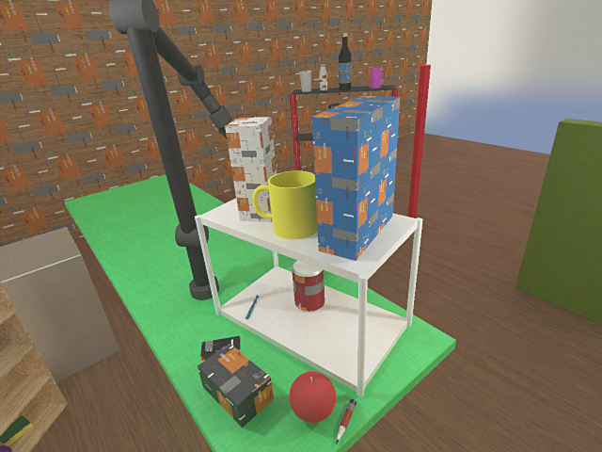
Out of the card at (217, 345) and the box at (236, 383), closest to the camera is the box.
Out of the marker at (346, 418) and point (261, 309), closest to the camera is the marker at (346, 418).
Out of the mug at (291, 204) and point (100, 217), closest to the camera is the mug at (291, 204).
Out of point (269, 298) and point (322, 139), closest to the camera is point (322, 139).
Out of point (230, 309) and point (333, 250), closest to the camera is point (333, 250).
